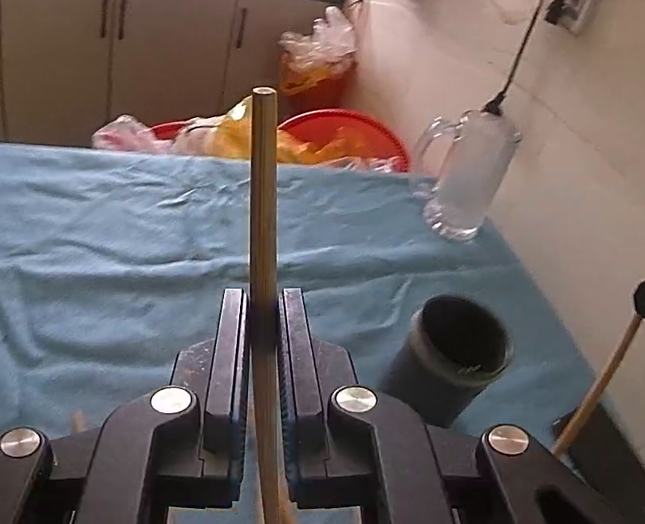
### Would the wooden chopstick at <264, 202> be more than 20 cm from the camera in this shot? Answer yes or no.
no

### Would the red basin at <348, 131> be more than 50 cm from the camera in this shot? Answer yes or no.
yes

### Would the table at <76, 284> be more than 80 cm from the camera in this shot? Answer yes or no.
no

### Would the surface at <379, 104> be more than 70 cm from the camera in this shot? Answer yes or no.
yes

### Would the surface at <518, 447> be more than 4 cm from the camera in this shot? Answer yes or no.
yes

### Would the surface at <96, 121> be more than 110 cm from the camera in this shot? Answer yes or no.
yes

